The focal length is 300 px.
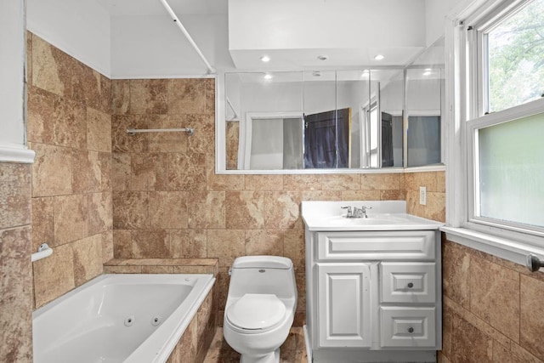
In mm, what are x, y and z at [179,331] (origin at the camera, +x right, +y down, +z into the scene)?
(-459, 744, 1503)

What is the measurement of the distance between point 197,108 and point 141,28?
80cm

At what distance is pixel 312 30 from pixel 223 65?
30.8 inches

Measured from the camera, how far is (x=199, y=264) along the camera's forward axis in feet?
7.65

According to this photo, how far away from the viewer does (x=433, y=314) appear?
73.0 inches

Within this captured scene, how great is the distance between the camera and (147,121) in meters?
2.46

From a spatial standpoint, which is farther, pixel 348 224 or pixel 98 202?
pixel 98 202

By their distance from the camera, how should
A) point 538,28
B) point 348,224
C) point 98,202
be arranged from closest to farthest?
1. point 538,28
2. point 348,224
3. point 98,202

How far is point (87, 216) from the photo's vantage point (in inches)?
86.6

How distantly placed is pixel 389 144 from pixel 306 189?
0.75 metres

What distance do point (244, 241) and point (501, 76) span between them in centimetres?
195

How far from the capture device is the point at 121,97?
2469mm

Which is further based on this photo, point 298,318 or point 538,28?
point 298,318

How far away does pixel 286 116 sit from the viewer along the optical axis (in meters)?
2.44

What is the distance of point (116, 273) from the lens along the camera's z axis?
2.35 meters

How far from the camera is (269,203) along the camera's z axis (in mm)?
2455

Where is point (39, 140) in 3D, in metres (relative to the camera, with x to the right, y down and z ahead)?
(-1.35, -0.24, 1.75)

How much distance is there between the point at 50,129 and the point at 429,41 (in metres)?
2.49

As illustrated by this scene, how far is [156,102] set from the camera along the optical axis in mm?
2461

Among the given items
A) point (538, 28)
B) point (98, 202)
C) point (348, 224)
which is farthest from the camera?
point (98, 202)

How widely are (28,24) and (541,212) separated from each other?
8.97 feet

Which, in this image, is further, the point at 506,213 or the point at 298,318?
the point at 298,318

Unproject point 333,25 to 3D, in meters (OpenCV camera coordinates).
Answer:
(0.42, -1.06, 2.07)
